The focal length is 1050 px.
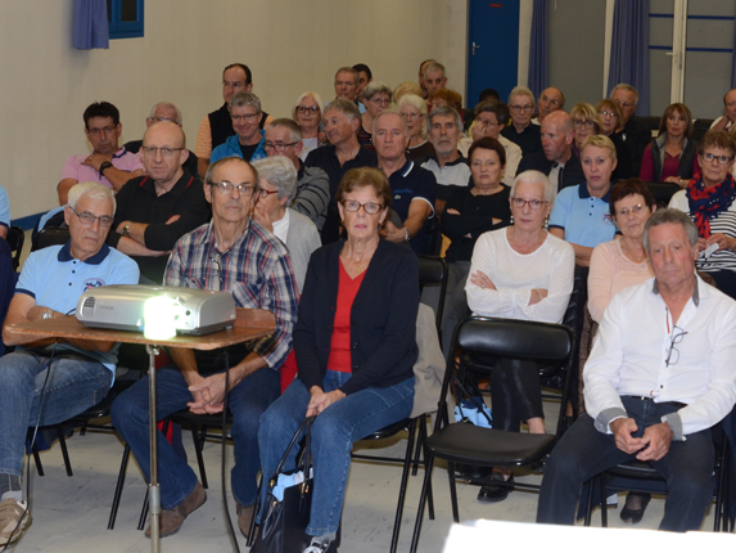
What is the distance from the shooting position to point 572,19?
15.0 m

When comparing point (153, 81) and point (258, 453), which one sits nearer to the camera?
point (258, 453)

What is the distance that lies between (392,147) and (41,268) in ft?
6.66

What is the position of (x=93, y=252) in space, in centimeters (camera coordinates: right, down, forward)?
(-97, -8, 379)

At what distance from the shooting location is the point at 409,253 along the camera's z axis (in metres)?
3.53

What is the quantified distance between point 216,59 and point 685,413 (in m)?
8.04

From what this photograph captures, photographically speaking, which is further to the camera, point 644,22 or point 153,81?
point 644,22

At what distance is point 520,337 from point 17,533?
67.9 inches

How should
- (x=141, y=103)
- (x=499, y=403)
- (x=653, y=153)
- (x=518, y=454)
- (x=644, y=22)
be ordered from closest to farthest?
1. (x=518, y=454)
2. (x=499, y=403)
3. (x=653, y=153)
4. (x=141, y=103)
5. (x=644, y=22)

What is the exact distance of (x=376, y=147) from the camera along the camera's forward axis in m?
5.31

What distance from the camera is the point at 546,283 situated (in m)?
4.02

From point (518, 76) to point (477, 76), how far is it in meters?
0.66

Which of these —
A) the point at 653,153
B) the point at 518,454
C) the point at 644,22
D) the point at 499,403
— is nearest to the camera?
the point at 518,454

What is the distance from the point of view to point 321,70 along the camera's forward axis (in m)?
12.5

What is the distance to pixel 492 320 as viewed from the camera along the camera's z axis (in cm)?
353

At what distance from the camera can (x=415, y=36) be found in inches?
587

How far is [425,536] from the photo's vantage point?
348 cm

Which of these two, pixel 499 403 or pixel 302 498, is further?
pixel 499 403

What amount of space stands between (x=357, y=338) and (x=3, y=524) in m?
1.24

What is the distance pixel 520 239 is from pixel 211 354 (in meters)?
1.29

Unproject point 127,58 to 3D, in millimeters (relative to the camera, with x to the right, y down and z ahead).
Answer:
(-1990, -1812, 8911)

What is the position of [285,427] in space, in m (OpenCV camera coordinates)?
(-0.25, 0.47, 3.28)

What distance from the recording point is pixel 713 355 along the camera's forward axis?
10.3ft
